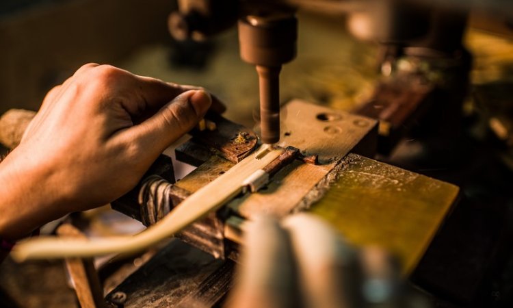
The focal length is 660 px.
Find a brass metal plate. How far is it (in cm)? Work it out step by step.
Location: (386, 207)
Endpoints: (326, 192), (442, 221)
Apparent span = √((442 − 326)² + (221 − 192)²) = 120 px
True span ≈ 8.7 cm
Depth = focal length × true span / apparent span = 660 × 8.7 / 120 = 47.8 cm
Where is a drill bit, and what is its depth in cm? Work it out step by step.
Location: (269, 103)
Endpoints: (268, 66), (270, 144)
Apparent span = √((270 − 268)² + (144 − 66)²) = 78 px
True span ≈ 6.4 cm
Depth = focal length × true span / apparent span = 660 × 6.4 / 78 = 54.2 cm
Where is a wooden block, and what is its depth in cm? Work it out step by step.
Location: (226, 139)
Endpoints: (193, 130), (255, 147)
Apparent span = √((255 − 193)² + (147 − 130)²) = 64 px
True span ≈ 5.4 cm
Depth = focal length × true span / apparent span = 660 × 5.4 / 64 = 55.7 cm
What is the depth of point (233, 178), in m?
0.499
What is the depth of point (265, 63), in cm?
53.5
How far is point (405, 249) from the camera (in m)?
0.447
